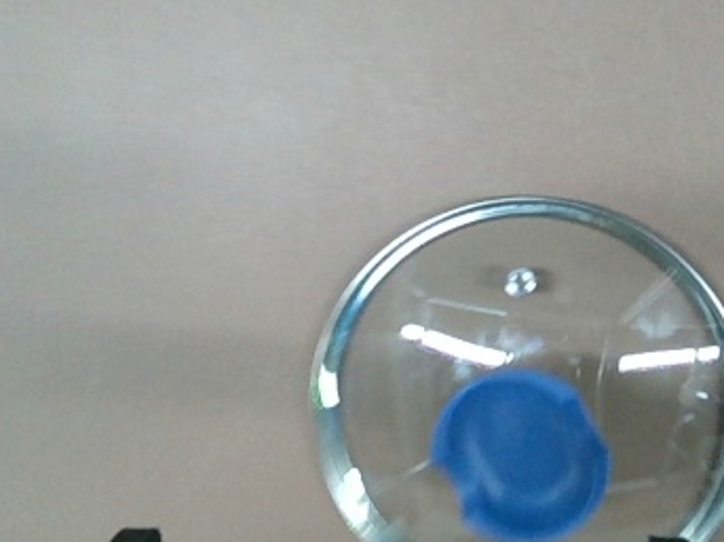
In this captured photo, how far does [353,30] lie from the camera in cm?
31.9

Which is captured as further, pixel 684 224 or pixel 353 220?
pixel 353 220

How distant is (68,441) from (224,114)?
0.527 feet

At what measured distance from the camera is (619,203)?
30.4 centimetres

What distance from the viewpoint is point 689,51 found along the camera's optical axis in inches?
11.43

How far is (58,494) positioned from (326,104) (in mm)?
211

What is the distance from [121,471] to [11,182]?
0.132 m

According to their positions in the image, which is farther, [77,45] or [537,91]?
[77,45]

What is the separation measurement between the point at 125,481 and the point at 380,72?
0.209 m

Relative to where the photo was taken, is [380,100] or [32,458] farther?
[32,458]

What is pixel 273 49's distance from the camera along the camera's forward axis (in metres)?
0.328

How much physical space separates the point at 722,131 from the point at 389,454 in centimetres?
18.3

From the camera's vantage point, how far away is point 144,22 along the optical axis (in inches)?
13.35

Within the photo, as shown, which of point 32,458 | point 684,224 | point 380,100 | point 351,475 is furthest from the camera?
point 32,458

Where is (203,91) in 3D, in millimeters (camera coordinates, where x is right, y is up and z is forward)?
(-62, 72, 337)

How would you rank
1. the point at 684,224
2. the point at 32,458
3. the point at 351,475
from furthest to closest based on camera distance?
the point at 32,458 → the point at 351,475 → the point at 684,224

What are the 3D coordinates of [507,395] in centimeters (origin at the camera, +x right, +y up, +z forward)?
(4.9, -4.2, 27.0)

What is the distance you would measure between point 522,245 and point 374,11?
107 mm

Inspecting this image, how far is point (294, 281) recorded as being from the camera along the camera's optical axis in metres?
0.339

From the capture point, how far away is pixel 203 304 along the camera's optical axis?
35.0cm

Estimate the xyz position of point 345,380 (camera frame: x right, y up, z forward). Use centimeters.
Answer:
(-0.6, -4.5, 33.8)

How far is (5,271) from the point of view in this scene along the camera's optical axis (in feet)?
1.214

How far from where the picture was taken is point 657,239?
11.81 inches
